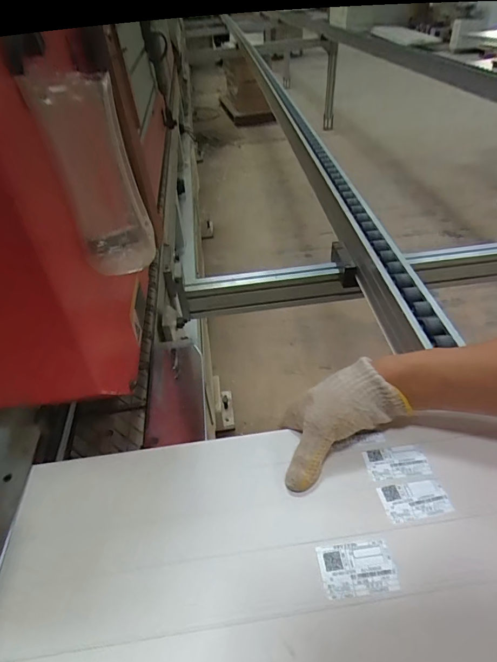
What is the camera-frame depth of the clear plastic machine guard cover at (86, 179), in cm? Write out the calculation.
Edges: (59, 72), (142, 271)
Physical size across the view ≈ 17.3 cm
Apparent size = √((142 - 59)² + (271 - 72)²) = 216 px
Focal length ≈ 400 px
Depth = focal length × physical size / apparent size = 400 × 17.3 / 216 = 32.0 cm
